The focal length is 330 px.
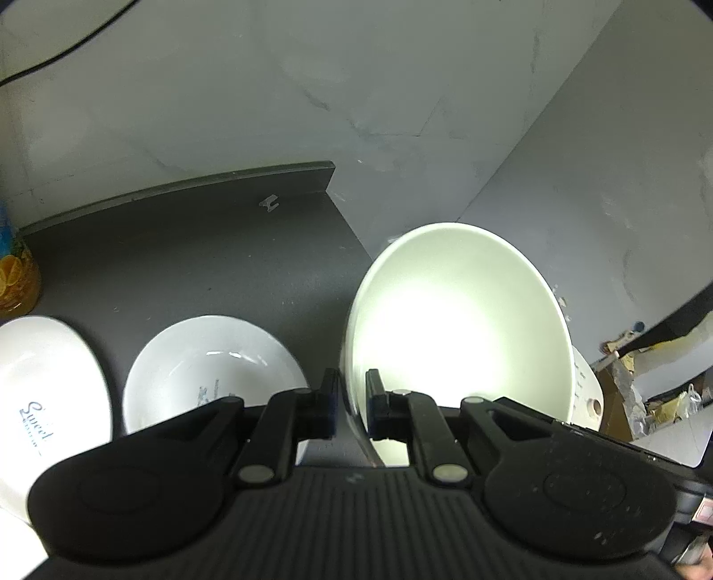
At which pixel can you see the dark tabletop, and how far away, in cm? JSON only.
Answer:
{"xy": [201, 250], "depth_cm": 36.0}

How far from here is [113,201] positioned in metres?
0.295

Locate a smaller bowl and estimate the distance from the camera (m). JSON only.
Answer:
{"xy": [215, 365], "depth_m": 0.294}

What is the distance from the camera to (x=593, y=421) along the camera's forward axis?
0.461 m

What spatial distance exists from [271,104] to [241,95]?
4.1cm

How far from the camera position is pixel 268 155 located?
393mm

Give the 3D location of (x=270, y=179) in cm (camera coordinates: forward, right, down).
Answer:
(40.9, -11.4, -16.1)

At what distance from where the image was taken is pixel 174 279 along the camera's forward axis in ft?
1.079

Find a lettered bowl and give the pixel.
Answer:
(39, 378)

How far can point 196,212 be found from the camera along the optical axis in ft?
1.242

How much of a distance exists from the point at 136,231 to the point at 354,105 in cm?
32.1

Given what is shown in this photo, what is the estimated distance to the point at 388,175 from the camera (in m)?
0.569

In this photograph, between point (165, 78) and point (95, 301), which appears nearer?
point (165, 78)

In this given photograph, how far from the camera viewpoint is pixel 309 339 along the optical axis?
0.355m

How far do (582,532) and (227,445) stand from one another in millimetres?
83

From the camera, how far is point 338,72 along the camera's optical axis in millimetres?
331

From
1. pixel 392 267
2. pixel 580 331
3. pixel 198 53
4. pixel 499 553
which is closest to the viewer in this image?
pixel 499 553

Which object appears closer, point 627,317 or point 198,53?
point 198,53

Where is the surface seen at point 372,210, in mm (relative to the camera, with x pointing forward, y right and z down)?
(644, 29, -179)

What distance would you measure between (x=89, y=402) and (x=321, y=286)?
287mm
